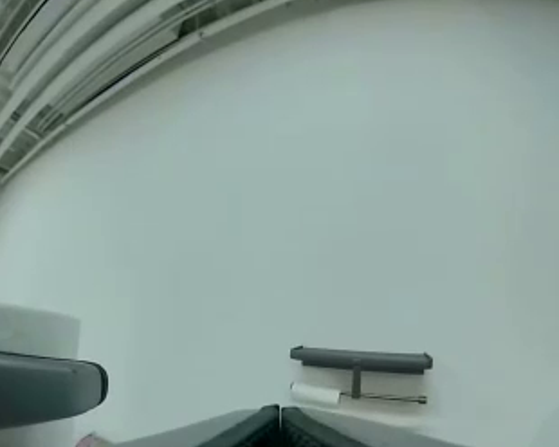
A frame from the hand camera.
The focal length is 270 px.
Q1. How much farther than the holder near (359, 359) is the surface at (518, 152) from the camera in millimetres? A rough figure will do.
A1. 133 mm

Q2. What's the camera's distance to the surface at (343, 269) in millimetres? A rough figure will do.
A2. 687 mm

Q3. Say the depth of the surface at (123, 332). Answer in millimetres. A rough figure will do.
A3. 906 mm

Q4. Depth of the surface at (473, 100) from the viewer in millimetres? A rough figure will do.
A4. 746 mm

